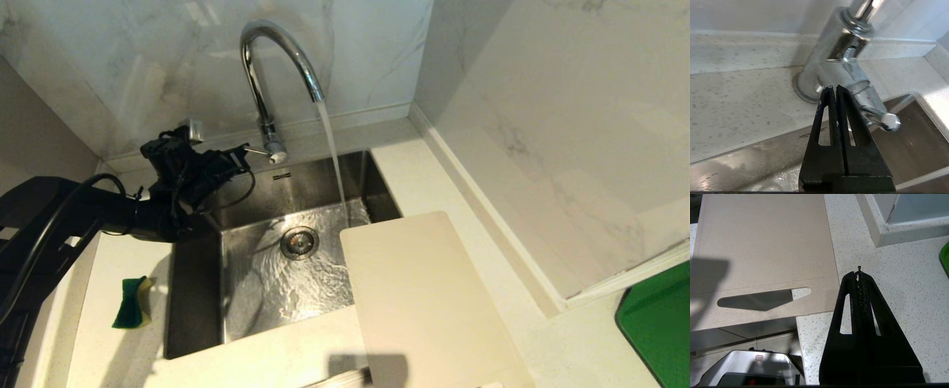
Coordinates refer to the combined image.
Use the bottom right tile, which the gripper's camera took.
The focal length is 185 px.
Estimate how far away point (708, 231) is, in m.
0.34
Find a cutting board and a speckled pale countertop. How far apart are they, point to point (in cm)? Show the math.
Cutting board: at (764, 238), depth ≈ 33.8 cm
Speckled pale countertop: at (914, 301), depth ≈ 30.3 cm
Offset in the image plane ≈ 28.5 cm
Depth offset = 33.8 - 30.3 = 3.5 cm
Straight-line distance = √(offset in the image plane² + depth offset²) = √(28.5² + 3.5²) = 28.7 cm
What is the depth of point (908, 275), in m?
0.32
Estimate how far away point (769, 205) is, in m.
0.36
